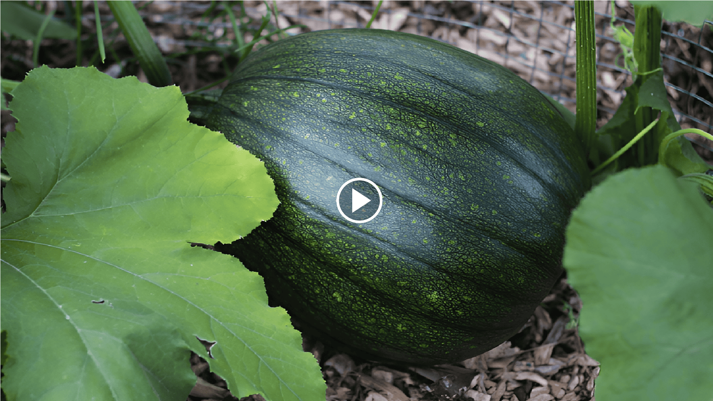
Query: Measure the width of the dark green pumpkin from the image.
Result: 0.267 m.
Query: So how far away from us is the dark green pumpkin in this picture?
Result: 0.693 m.
